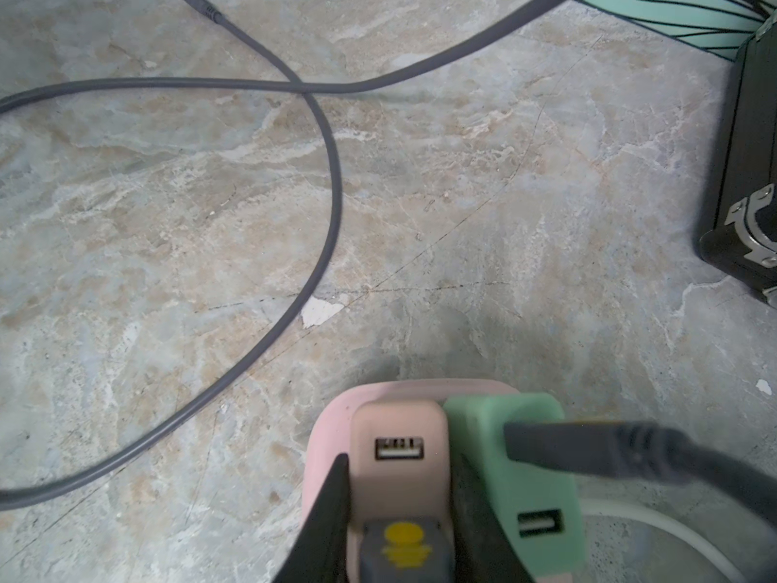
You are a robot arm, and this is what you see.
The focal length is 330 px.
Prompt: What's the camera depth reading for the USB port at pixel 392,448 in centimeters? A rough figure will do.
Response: 9

